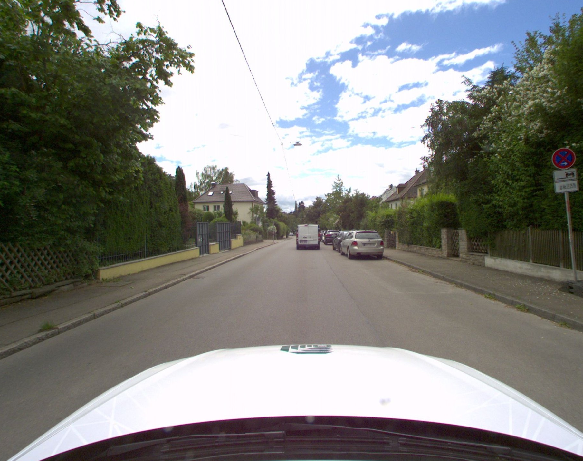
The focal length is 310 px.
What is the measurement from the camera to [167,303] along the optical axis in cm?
695

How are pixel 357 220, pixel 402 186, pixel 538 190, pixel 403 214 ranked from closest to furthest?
pixel 538 190 < pixel 403 214 < pixel 357 220 < pixel 402 186

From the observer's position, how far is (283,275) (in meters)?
10.5

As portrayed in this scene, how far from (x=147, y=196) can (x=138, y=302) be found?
19.4 ft

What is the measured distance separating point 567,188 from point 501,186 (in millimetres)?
2610

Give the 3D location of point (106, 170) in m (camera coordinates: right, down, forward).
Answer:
(-4.66, -1.49, 8.03)

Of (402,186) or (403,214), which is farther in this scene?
(402,186)

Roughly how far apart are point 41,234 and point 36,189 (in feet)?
3.68

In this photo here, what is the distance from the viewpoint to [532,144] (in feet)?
25.0

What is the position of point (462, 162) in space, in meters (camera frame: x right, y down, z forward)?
(5.96, -2.33, 10.68)

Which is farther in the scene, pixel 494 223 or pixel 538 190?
pixel 494 223

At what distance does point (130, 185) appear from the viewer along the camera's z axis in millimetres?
9775

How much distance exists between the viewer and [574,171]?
239 inches

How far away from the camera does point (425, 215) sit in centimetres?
1460

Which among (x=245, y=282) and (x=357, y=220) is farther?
(x=357, y=220)

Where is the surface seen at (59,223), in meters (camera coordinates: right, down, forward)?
(-5.31, -0.16, 7.33)

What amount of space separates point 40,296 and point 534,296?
10.3 meters

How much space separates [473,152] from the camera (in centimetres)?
1024

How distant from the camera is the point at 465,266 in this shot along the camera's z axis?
10.5 meters

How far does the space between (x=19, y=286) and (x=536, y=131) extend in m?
12.2

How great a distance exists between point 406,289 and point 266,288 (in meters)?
3.53

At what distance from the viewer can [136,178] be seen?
32.6 feet

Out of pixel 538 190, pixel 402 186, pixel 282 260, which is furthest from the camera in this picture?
pixel 402 186
